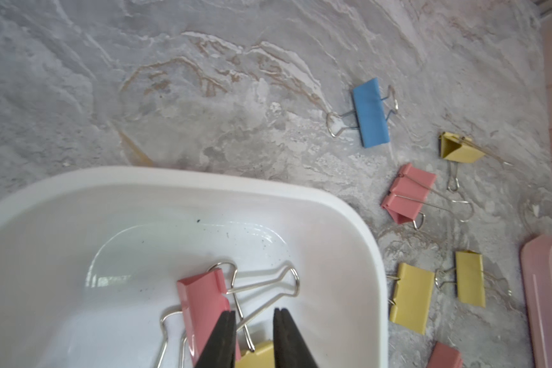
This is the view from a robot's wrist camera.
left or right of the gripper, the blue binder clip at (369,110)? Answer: right
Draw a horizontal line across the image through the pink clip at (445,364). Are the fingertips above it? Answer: yes
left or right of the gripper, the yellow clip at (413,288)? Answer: right
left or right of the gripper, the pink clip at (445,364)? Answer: right
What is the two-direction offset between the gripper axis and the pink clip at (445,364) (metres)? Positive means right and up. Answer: (0.183, -0.138)
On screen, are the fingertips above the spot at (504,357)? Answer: yes
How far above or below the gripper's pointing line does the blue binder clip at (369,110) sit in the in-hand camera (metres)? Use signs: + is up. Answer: 0.067
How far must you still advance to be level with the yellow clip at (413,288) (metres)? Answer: 0.070
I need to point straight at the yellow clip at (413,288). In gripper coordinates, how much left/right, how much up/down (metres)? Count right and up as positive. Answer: (0.139, -0.064)
